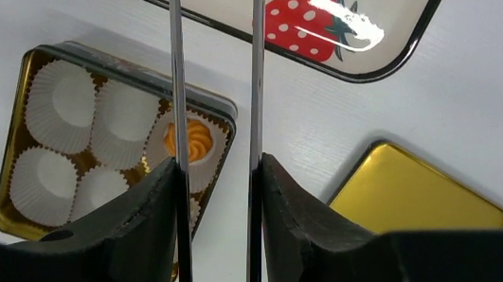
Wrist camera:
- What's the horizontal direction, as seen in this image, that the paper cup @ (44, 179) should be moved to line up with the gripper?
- Right.
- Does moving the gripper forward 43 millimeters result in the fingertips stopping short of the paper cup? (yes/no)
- Yes.
